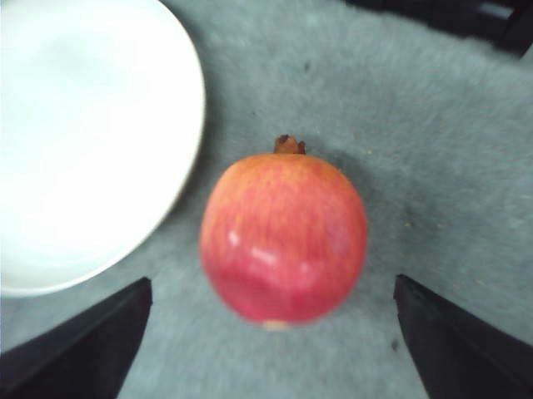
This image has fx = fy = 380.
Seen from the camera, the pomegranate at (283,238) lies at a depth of 14 centimeters.
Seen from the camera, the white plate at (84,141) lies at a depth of 25 centimeters.
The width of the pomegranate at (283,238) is 7 centimeters.
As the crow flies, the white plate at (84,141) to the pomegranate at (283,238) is 17 centimeters.
